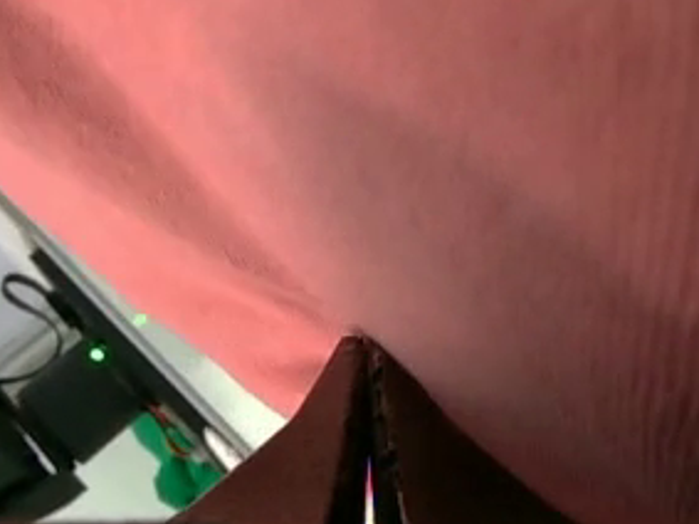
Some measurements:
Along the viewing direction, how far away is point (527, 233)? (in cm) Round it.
Approximately 10cm.
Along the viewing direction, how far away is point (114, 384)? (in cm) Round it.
Approximately 62cm.
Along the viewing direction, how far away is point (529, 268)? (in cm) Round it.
Approximately 10cm.
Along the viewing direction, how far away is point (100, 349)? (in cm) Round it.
Approximately 62cm.
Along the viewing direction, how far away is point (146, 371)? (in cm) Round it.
Approximately 60cm.
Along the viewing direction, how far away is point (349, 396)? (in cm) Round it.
Approximately 12cm.
